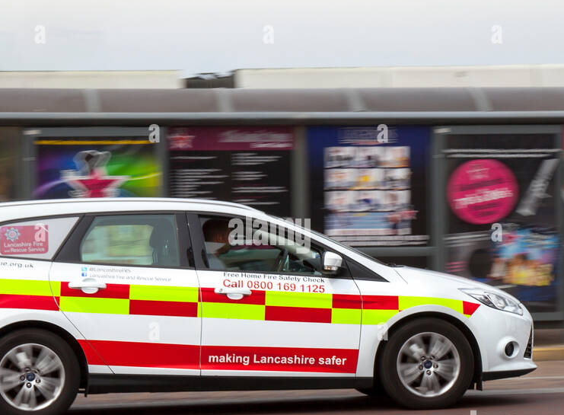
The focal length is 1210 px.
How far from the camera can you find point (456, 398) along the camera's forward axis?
9.28m

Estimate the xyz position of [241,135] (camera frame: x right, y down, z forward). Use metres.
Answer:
(-0.46, -0.83, 14.02)

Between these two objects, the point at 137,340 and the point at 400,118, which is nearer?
the point at 137,340

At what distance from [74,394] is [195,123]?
218 inches

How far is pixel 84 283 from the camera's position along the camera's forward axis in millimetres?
8929

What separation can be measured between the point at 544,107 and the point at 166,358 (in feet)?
24.3

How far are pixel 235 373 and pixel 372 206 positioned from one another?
5.56 m

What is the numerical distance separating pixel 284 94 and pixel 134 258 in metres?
5.86

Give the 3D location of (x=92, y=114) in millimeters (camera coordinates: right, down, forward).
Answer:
(-2131, -1042, 13697)

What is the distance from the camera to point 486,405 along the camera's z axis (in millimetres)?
9653

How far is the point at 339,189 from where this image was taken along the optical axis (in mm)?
14169

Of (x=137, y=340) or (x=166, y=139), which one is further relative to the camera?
(x=166, y=139)

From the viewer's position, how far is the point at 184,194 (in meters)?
13.9

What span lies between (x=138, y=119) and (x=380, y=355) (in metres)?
5.54

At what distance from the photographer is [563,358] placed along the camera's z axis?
1408 cm

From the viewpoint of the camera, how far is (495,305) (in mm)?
9366

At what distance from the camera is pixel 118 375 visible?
8921mm

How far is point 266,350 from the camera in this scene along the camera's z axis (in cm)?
902

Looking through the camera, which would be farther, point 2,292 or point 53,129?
point 53,129

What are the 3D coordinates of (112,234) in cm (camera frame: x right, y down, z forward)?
(-128, 21, 914)

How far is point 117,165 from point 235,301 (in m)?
5.10
